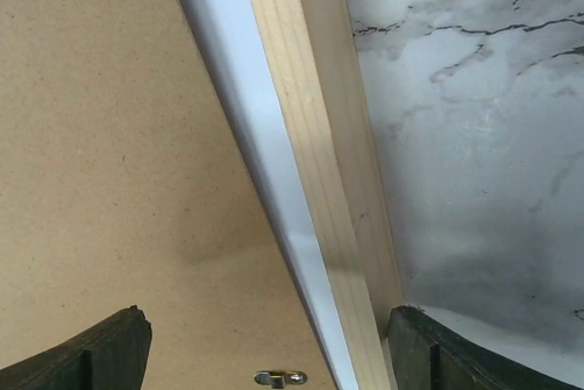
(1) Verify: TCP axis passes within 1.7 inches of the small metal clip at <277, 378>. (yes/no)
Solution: no
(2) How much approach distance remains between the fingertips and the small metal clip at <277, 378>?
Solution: 0.6 centimeters
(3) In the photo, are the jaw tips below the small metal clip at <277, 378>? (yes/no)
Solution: no
